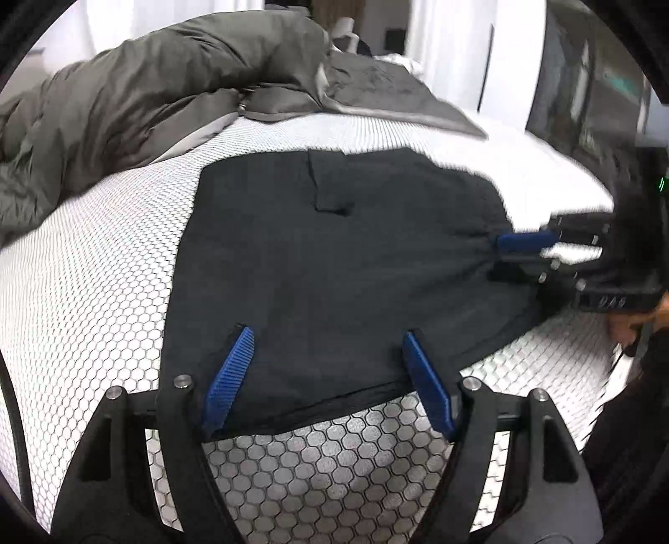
<question>For this image, determine the depth of the spot at (212,147). I need it in mm. Format: JSON</question>
<answer>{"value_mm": 415}</answer>
<question>What distance separates the spot at (394,132) from the camera in mm? Format: JSON</question>
<answer>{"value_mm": 509}</answer>
<question>Need to know how much deeper the spot at (121,193) is than the spot at (376,340). I need it in mm. Format: JSON</question>
<answer>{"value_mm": 161}</answer>
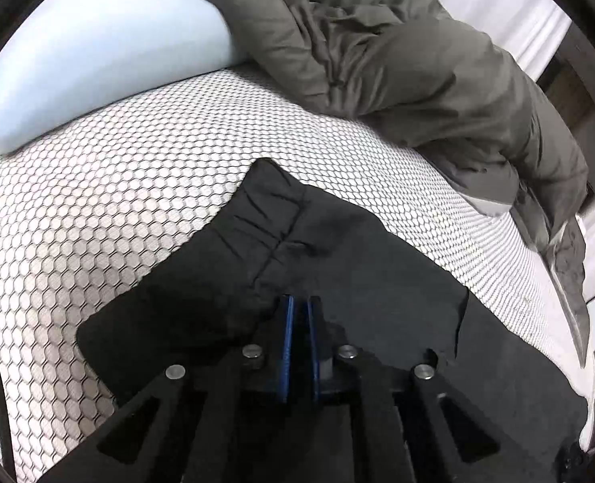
<question>For this image, determine the depth of the spot at (417,213). I need it in mm. Format: JSON</question>
<answer>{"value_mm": 294}</answer>
<question>What distance separates the spot at (292,66) from the camera in mm? Format: JSON</question>
<answer>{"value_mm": 303}</answer>
<question>Need to know how much deeper the spot at (173,95) is than the spot at (331,369). I need it in mm. Format: JSON</question>
<answer>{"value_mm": 169}</answer>
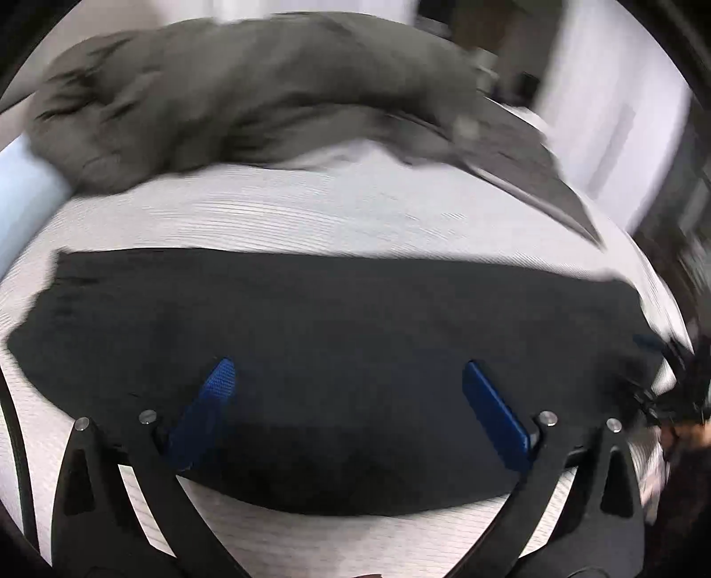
<question>For this image, determine the depth of the spot at (207,171). I need it in mm. Format: JSON</question>
<answer>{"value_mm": 450}</answer>
<question>What distance separates the spot at (283,234) from the camera in mm? Format: JSON</question>
<answer>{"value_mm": 359}</answer>
<question>Need to know how much deeper the spot at (411,223) is than the spot at (366,419). I need it in mm. Format: JSON</question>
<answer>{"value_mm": 230}</answer>
